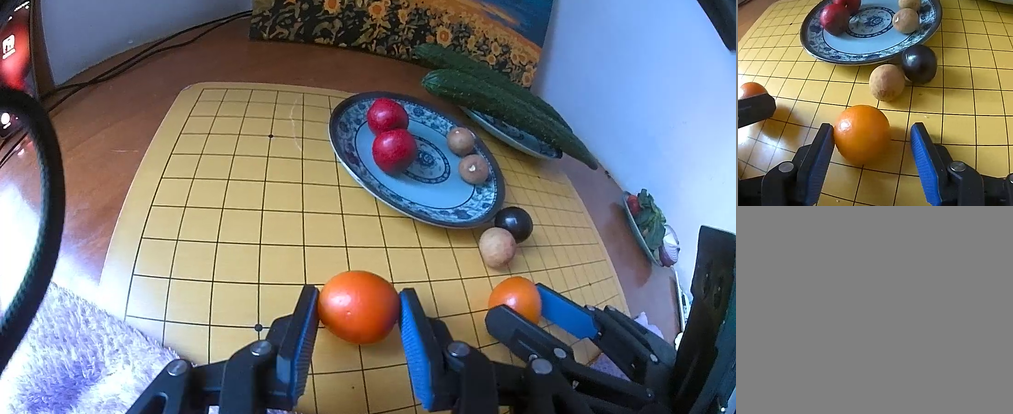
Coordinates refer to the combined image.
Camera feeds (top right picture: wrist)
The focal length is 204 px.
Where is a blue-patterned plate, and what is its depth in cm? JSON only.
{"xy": [837, 49], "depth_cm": 19.1}
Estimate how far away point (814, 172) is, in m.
0.077
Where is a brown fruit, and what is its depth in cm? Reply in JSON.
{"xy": [887, 82], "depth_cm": 13.5}
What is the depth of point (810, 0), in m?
0.291
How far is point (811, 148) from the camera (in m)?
0.090
